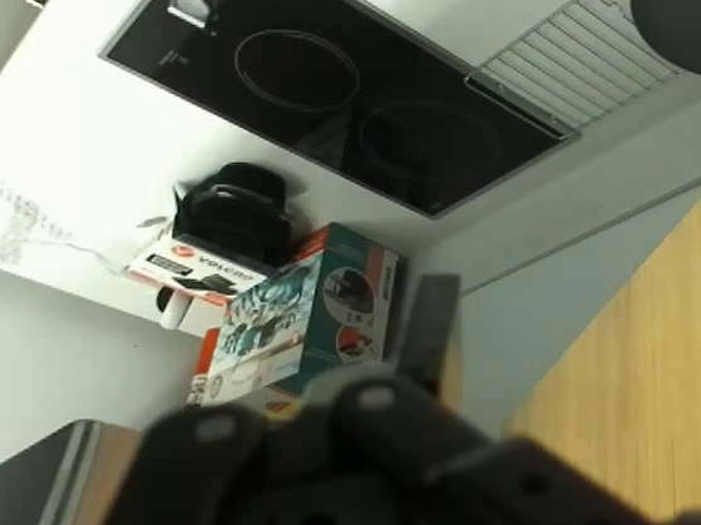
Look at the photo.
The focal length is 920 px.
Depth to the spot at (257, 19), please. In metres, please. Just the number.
1.04
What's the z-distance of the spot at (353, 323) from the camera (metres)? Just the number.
1.36
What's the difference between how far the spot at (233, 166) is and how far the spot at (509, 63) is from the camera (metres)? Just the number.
0.28
